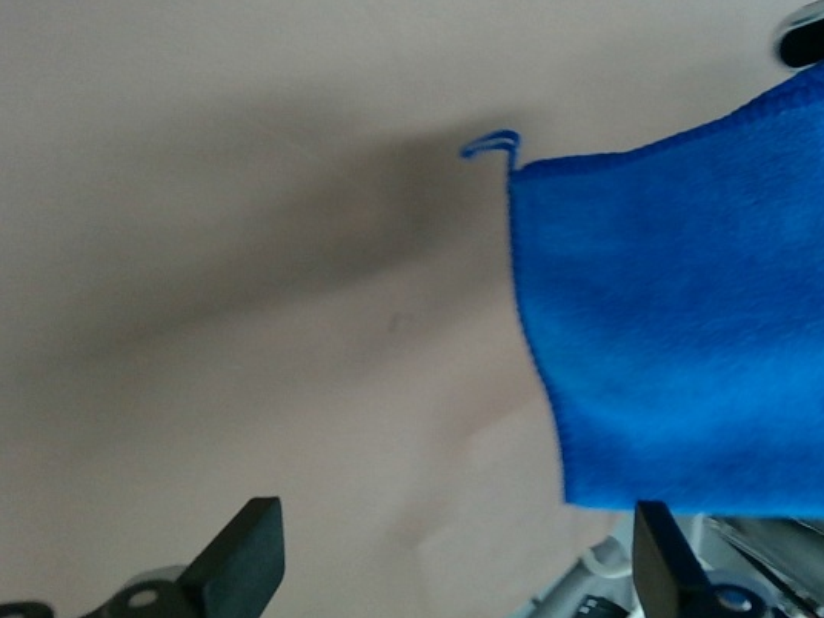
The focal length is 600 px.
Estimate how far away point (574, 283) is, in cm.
27.1
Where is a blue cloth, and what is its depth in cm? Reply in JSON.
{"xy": [714, 274], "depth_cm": 24.5}
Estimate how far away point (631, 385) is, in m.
0.26
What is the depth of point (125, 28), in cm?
36.7
